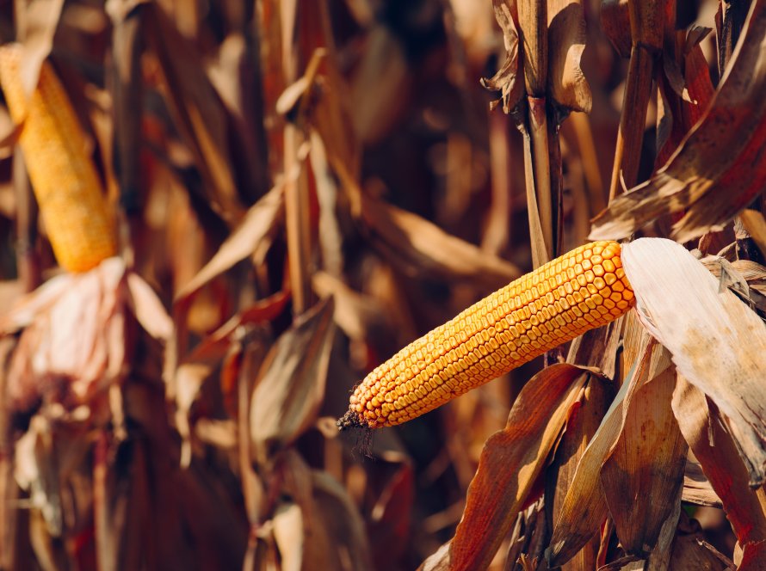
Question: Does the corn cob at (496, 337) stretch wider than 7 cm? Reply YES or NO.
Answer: NO

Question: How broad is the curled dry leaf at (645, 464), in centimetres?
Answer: 4.7 cm

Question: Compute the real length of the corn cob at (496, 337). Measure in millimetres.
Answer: 191 mm

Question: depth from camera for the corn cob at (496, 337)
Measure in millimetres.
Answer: 793 mm

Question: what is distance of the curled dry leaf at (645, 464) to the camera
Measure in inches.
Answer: 31.7 in

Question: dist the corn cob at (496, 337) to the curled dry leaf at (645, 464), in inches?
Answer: 4.7 in

